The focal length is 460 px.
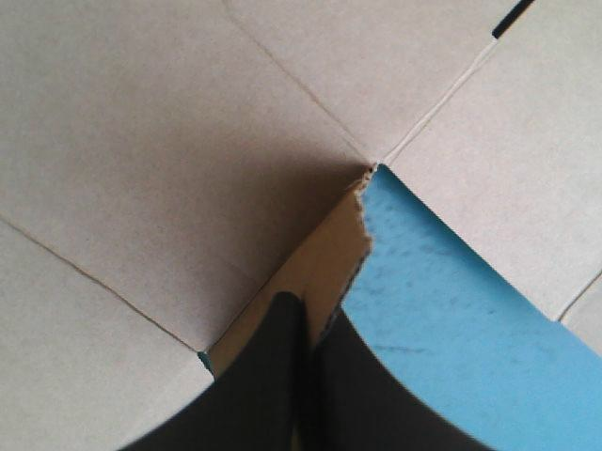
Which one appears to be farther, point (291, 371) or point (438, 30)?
point (438, 30)

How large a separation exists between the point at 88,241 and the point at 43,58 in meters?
0.062

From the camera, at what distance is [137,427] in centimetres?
18.8

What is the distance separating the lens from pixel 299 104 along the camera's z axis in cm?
17.0

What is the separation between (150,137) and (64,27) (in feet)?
0.136

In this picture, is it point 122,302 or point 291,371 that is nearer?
point 291,371

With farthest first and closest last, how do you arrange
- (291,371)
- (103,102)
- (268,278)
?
(268,278) → (103,102) → (291,371)

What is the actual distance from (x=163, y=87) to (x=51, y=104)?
0.035 metres

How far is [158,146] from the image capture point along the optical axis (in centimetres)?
16.3

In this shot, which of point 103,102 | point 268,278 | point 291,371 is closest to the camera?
point 291,371

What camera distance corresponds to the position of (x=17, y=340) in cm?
16.6

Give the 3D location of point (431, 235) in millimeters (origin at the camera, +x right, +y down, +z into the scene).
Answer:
(55, 13, 195)

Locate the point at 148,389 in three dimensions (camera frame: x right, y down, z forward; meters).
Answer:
(-0.060, 0.074, 0.186)

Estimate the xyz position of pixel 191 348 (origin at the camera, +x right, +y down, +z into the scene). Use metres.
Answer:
(-0.044, 0.058, 0.188)

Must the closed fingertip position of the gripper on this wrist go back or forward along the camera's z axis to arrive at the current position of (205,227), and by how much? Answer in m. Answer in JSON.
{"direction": "forward", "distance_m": 0.053}

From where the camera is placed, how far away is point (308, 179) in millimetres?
180

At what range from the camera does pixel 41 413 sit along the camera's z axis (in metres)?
0.175

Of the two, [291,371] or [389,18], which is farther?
[389,18]

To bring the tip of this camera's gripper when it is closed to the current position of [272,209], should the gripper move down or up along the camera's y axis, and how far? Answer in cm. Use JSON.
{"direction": "up", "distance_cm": 3.0}

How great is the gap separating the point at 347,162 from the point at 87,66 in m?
0.095

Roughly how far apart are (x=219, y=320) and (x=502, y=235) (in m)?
0.122

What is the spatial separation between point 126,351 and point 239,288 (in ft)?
0.159

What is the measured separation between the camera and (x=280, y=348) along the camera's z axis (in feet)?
0.295

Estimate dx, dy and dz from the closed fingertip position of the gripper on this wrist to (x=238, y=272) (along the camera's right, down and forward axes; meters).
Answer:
(-0.026, -0.005, 0.061)

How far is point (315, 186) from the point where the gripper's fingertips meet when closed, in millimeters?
71

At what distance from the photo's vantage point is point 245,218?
178 millimetres

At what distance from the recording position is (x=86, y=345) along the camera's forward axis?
0.174m
